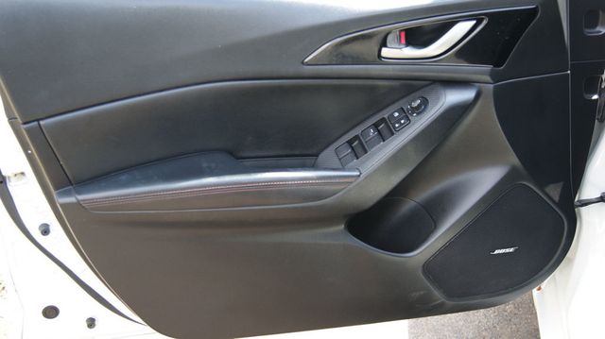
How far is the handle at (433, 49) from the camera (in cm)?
110.0
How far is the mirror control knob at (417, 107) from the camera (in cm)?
106.3
